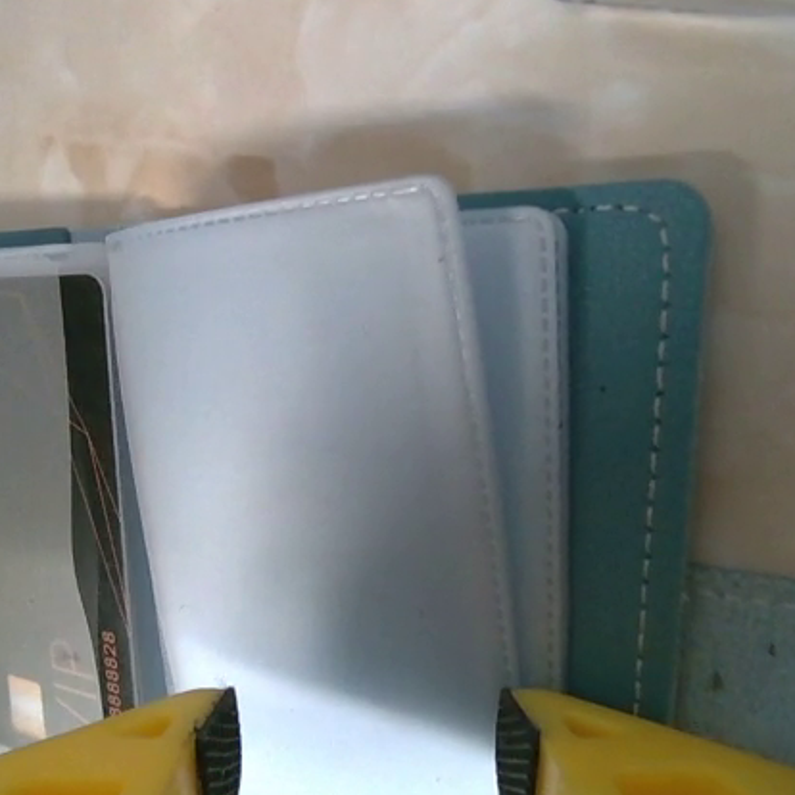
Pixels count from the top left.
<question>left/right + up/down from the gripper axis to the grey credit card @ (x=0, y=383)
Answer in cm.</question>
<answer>Left by 6.0 cm, up by 2.7 cm</answer>
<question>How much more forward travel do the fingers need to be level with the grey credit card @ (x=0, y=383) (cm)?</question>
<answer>4.6 cm</answer>
